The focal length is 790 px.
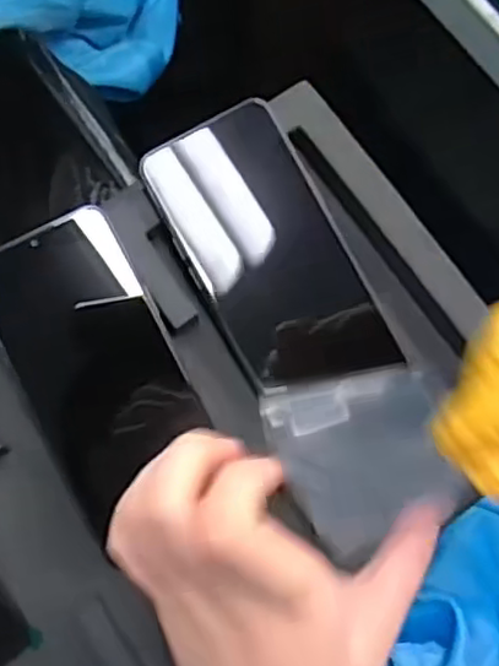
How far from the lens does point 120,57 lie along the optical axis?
26.19 inches

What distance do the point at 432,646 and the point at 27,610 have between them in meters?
0.223

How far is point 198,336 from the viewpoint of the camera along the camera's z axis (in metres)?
0.405

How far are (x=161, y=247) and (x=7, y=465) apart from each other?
135 mm

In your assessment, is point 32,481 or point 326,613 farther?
point 32,481

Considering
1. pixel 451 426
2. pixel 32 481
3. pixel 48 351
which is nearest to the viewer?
pixel 451 426

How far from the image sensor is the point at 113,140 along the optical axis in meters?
0.544

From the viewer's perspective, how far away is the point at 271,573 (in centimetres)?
25.5

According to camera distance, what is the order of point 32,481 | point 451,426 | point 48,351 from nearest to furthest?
point 451,426 < point 32,481 < point 48,351

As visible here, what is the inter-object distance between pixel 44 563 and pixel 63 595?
1.7cm

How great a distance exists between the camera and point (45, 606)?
0.379 metres

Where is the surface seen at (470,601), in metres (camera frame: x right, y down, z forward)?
(0.118, 0.146, 0.460)

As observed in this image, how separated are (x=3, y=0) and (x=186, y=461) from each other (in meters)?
0.297

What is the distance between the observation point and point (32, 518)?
0.387m

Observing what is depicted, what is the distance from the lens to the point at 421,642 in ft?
1.511

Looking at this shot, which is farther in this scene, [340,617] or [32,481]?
[32,481]

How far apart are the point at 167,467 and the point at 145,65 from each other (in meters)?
0.505

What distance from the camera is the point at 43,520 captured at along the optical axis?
0.387m

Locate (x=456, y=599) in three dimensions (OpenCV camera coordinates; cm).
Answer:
(11.0, 14.4, 45.6)

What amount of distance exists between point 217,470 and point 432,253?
0.207 meters

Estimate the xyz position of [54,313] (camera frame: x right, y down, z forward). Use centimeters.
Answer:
(-19.2, -2.0, 75.5)

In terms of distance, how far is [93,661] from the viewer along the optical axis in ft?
1.223
